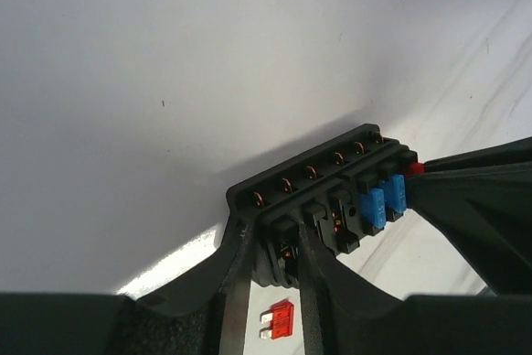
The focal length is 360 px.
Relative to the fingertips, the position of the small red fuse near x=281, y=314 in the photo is lower.
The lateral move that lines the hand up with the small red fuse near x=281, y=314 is 10 mm to the right.
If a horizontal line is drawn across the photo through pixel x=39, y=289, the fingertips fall above it.
